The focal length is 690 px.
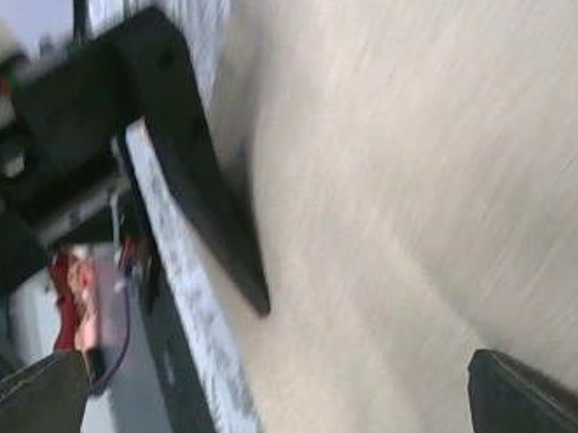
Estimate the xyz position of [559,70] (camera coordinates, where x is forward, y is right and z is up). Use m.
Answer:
(0.132, 0.051, 0.027)

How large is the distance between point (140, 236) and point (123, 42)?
337 millimetres

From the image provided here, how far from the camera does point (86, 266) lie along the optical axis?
0.963m

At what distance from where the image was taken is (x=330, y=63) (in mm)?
221

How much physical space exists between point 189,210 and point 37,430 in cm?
17.1

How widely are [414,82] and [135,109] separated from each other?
0.403 ft

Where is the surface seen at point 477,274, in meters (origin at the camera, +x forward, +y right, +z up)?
(0.159, 0.044, -0.014)

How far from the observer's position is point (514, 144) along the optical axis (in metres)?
0.145

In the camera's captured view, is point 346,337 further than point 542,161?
Yes

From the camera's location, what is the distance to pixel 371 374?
21.1cm

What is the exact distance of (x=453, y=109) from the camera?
0.538 ft

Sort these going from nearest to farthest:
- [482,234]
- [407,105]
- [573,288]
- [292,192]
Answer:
[573,288], [482,234], [407,105], [292,192]

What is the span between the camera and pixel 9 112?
0.233 meters

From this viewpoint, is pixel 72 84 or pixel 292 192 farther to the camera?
pixel 292 192

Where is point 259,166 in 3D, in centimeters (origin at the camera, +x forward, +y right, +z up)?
(29.1, -1.3, 2.0)

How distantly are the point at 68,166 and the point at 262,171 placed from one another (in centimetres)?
7.7

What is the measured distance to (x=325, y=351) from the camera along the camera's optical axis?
243mm

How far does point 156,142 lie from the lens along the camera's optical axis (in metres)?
0.261

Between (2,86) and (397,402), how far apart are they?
0.161 meters

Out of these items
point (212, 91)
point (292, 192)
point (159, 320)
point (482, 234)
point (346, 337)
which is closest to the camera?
point (482, 234)

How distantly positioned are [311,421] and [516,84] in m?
0.163

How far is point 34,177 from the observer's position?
10.54 inches
